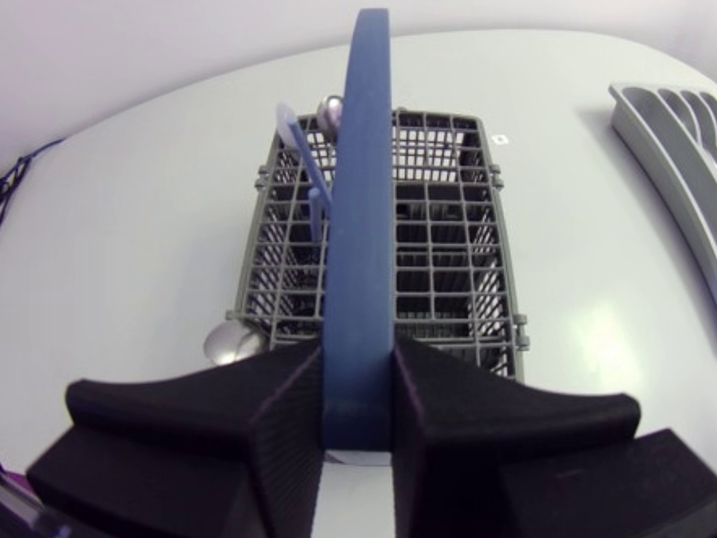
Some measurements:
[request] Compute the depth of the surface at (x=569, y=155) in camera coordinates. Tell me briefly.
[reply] Depth: 14.5 inches.
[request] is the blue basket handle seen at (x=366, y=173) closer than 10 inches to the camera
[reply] yep
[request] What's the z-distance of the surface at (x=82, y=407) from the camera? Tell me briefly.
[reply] Roughly 1.6 inches from the viewpoint.
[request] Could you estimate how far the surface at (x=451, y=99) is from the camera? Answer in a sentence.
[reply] The surface at (x=451, y=99) sits about 16.5 inches away.
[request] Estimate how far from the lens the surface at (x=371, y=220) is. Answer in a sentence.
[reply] The surface at (x=371, y=220) sits about 4.2 inches away.
